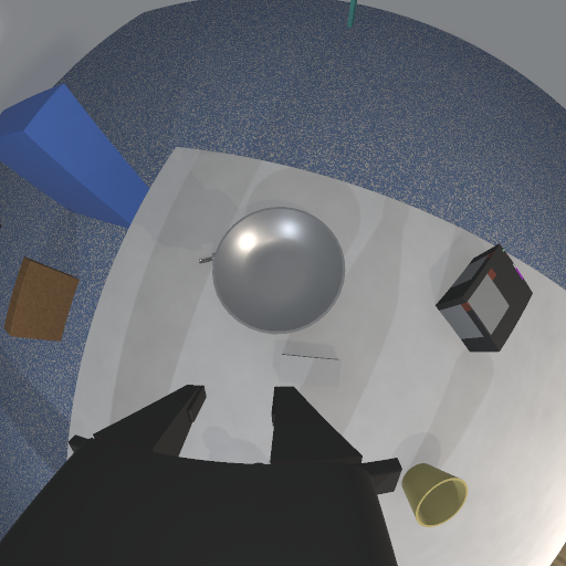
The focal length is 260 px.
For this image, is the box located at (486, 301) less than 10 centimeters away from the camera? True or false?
False
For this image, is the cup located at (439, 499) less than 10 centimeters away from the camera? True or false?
False
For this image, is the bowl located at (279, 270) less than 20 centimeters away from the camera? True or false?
False
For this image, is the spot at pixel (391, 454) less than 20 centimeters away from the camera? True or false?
False
